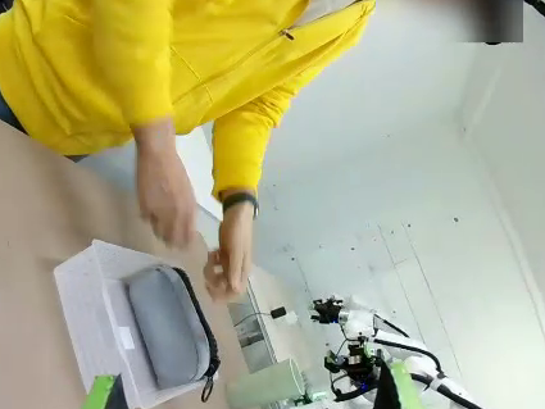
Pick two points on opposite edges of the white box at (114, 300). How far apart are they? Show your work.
Real size ≈ 21.4 cm
Edge pixels: (93, 240), (152, 407)
Size in the image = √((152 - 93)² + (407 - 240)²) = 177 px
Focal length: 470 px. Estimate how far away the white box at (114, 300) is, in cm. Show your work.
Distance from the camera = focal length · real size / size in the image = 470 · 21.4 / 177 = 56.8 cm
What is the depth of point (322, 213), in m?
3.69
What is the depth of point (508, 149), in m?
2.63
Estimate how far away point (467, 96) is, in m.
2.96
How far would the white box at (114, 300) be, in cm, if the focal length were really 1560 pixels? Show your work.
Distance from the camera = focal length · real size / size in the image = 1560 · 21.4 / 177 = 188.6 cm
